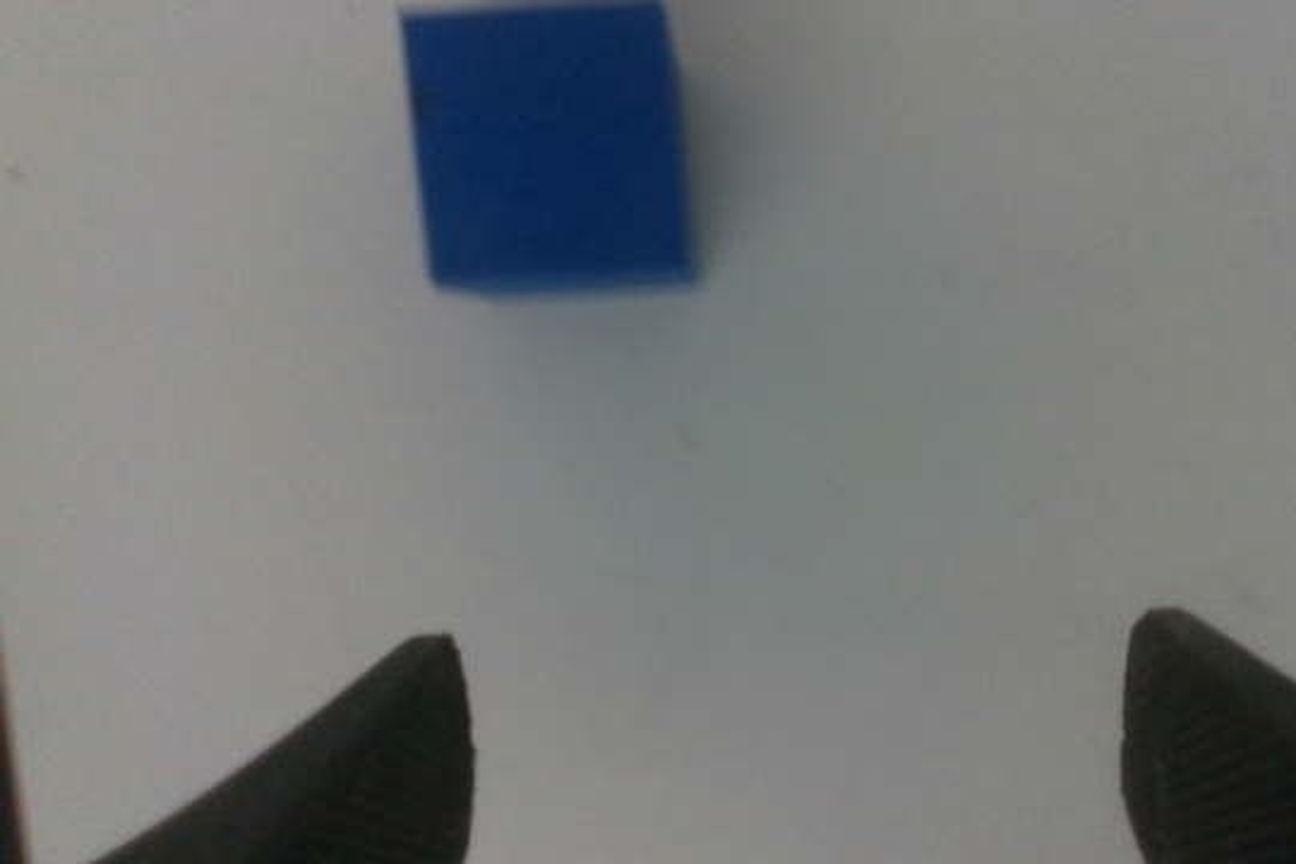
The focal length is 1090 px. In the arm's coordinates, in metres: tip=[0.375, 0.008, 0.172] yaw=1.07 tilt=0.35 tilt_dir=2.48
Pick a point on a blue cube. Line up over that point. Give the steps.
Blue cube: at (550, 145)
Going straight down, the gripper lands at: (754, 553)
Error right in the picture ≈ -0.039 m
Error up in the picture ≈ 0.085 m
Picture right, in the arm's axes = (cos(yaw), sin(yaw)) = (cos(1.07), sin(1.07)) = (0.480, 0.877)
Picture up, in the arm's axes = (-sin(yaw), cos(yaw)) = (-0.877, 0.480)
Move = error right × picture right + error up × picture up = -0.039 × (0.480, 0.877) + 0.085 × (-0.877, 0.480) = (-0.093, 0.007) m
Goal = tip + move = (0.375, 0.008) + (-0.093, 0.007) = (0.282, 0.015) m
Length of the move = √((-0.093)² + 0.007²) = 0.093 m
Lined up to begin with (within 0.02 m)? 0.093 ≥ 0.02, so no
